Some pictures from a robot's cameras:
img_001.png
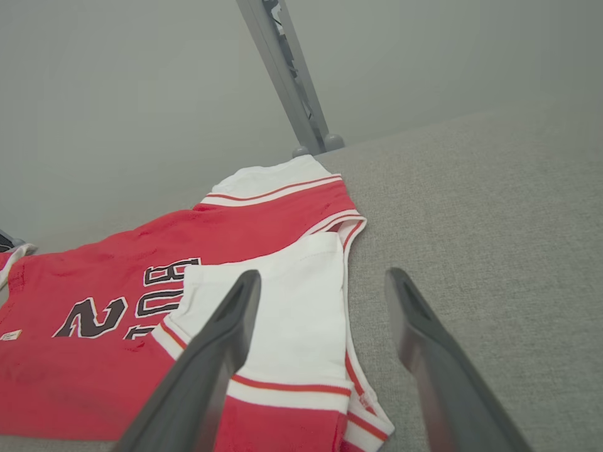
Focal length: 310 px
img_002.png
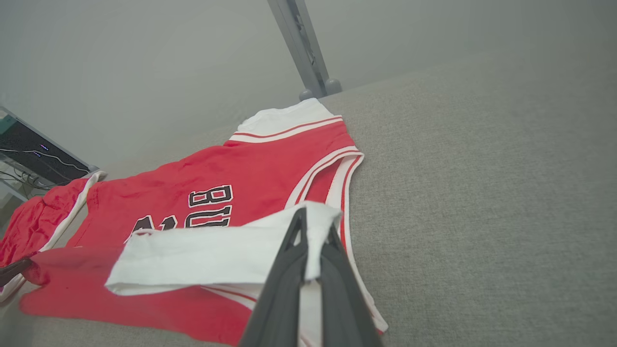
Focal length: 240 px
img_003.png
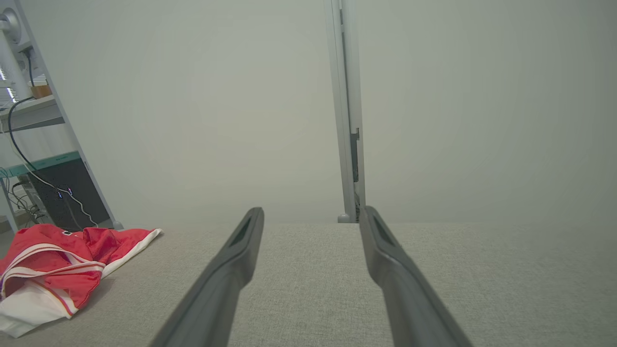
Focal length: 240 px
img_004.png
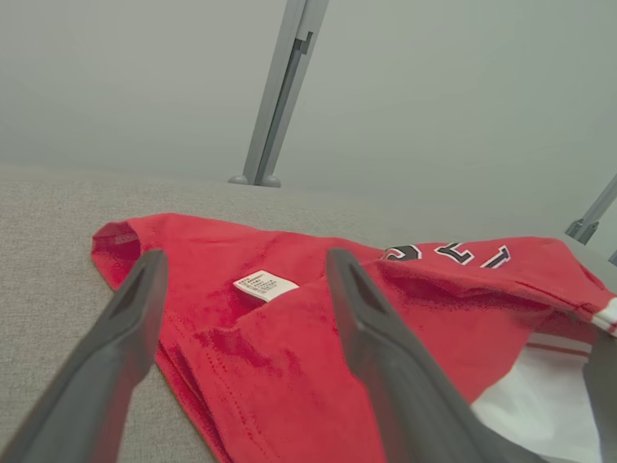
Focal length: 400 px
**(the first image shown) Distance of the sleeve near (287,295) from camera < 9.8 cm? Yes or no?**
no

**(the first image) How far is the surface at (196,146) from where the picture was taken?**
67.6 cm

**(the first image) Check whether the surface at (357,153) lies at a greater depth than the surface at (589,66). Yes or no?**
no

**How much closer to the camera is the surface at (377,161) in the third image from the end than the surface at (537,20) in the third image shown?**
25.7 cm

